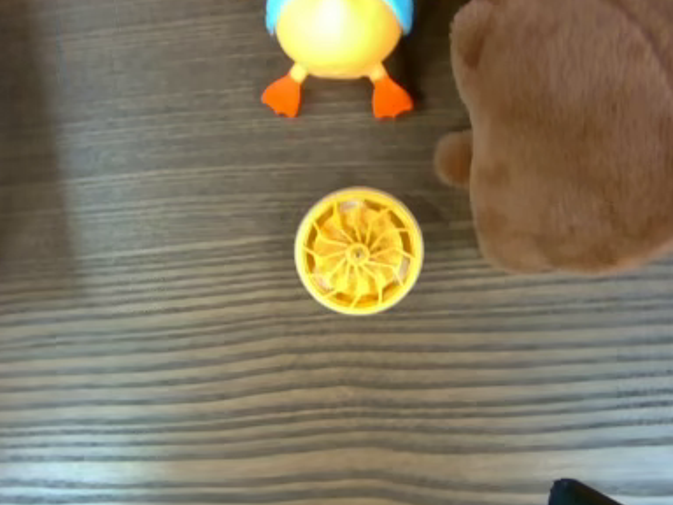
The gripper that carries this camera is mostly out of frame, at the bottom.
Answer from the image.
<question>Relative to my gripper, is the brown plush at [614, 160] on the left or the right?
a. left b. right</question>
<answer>b. right</answer>
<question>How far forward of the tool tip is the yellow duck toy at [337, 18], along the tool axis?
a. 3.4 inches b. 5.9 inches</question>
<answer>b. 5.9 inches</answer>
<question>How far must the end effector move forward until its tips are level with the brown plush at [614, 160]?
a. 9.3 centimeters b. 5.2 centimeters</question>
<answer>a. 9.3 centimeters</answer>
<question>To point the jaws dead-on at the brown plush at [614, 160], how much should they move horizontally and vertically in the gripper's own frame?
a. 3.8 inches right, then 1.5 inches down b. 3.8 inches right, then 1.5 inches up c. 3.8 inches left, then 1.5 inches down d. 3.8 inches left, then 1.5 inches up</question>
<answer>b. 3.8 inches right, then 1.5 inches up</answer>
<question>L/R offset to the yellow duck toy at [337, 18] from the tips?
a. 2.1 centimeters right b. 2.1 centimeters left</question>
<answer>a. 2.1 centimeters right</answer>
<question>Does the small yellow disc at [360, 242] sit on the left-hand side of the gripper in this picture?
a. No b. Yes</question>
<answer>a. No</answer>
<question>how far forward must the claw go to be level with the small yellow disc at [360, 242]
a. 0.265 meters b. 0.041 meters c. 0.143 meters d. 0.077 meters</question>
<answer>c. 0.143 meters</answer>
